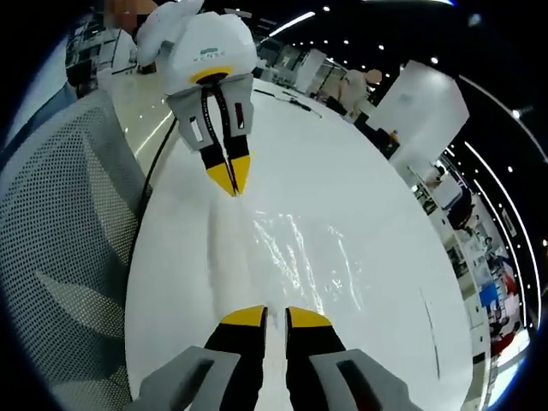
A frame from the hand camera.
Query: The bag located at x=295, y=248 and pixel x=205, y=282: which one is nearer to the camera?
Result: pixel x=205, y=282
Query: i need the depth for pixel x=265, y=139
(in m)
Result: 0.427
Query: Which is at a greater distance from the camera, pixel x=326, y=140 or pixel x=176, y=273?
Result: pixel x=326, y=140
Query: What's the z-distance of pixel x=235, y=104 from the camera, in m?
Result: 0.147
Query: What's the 3D distance pixel x=326, y=140 to the bag located at x=295, y=248, in m?
Result: 0.548
Query: Estimate how far from the lens pixel x=397, y=147 is. (in m)
Result: 1.787
Query: Where along the depth axis is pixel x=346, y=121, counting from the camera, in m?
Result: 1.368
